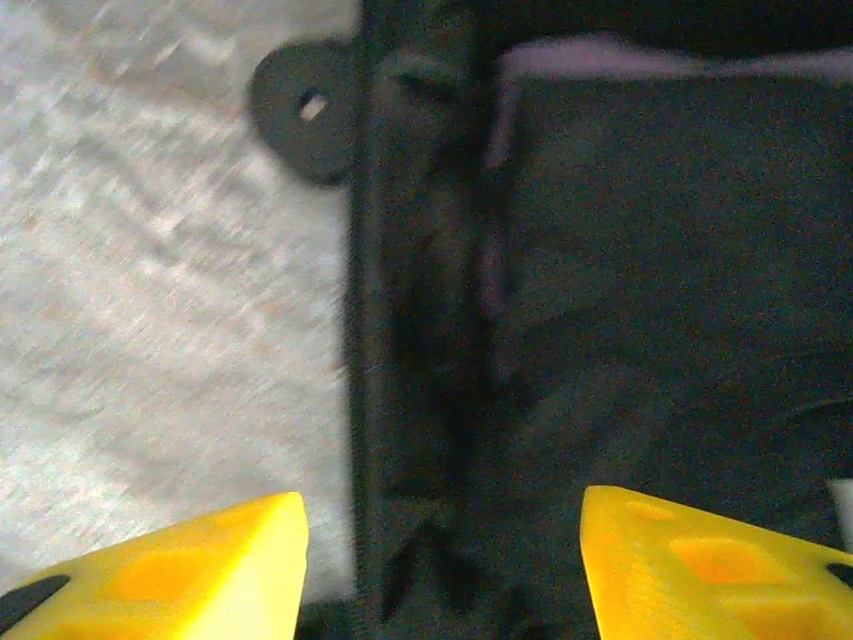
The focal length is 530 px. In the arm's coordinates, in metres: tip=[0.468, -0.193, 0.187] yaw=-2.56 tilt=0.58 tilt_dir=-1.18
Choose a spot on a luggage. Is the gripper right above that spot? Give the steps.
Luggage: at (603, 276)
Spot straight below the gripper: (407, 451)
Offset right in the image ~ 0.077 m
Offset up in the image ~ 0.066 m
Image right, in the arm's axes = (cos(yaw), sin(yaw)) = (cos(-2.56), sin(-2.56)) = (-0.836, -0.549)
Image up, in the arm's axes = (-sin(yaw), cos(yaw)) = (0.549, -0.836)
Move = offset right * image right + offset up * image up = 0.077 * (-0.836, -0.549) + 0.066 * (0.549, -0.836) = (-0.028, -0.097) m
New position = tip + move = (0.468, -0.193) + (-0.028, -0.097) = (0.440, -0.290) m
Distance to move = sqrt((-0.028)**2 + (-0.097)**2) = 0.101 m
Lined up (within 0.02 m)? 0.101 >= 0.02, so no
